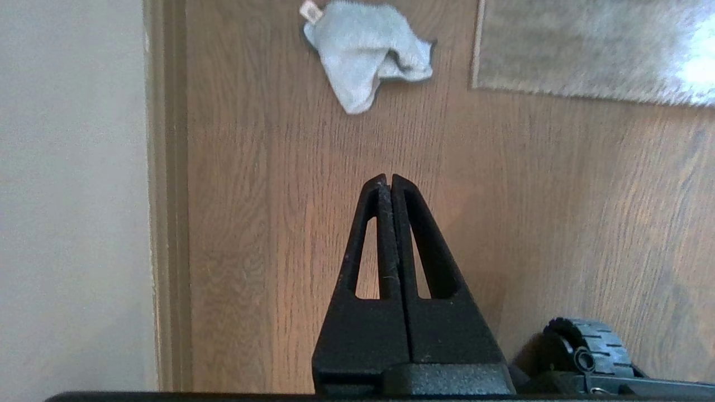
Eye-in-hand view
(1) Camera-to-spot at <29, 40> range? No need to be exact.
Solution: 28cm
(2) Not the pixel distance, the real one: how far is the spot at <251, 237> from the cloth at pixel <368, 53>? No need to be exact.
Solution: 32cm
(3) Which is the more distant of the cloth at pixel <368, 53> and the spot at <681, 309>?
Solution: The spot at <681, 309>
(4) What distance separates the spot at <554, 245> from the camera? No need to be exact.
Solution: 56cm
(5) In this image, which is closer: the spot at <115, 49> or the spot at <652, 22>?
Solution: The spot at <115, 49>
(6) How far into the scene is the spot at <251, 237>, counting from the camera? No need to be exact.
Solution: 56cm
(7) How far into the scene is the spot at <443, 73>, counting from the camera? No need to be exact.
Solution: 51cm
